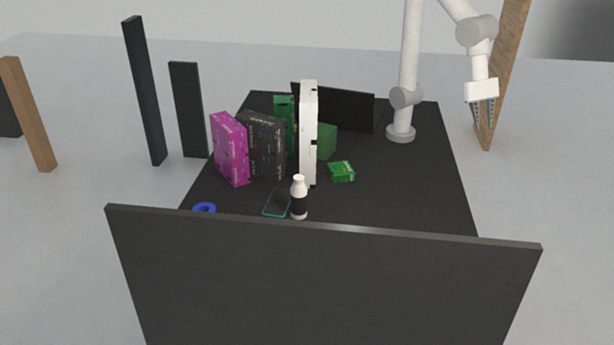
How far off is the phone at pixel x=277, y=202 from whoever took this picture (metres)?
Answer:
Around 1.31 metres.
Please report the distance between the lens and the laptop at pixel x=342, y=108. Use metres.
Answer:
The camera is 1.64 metres from the laptop at pixel x=342, y=108.
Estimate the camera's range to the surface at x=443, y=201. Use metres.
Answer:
The depth is 1.34 metres.
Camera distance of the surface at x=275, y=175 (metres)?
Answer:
1.40 metres from the camera.
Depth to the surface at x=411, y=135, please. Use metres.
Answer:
The surface at x=411, y=135 sits about 1.63 metres away.
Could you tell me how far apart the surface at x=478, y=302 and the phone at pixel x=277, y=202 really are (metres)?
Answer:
They're about 0.63 metres apart.
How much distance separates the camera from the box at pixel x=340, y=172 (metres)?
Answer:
I'd estimate 1.41 metres.
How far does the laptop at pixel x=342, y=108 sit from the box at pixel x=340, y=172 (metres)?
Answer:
They're about 0.33 metres apart.
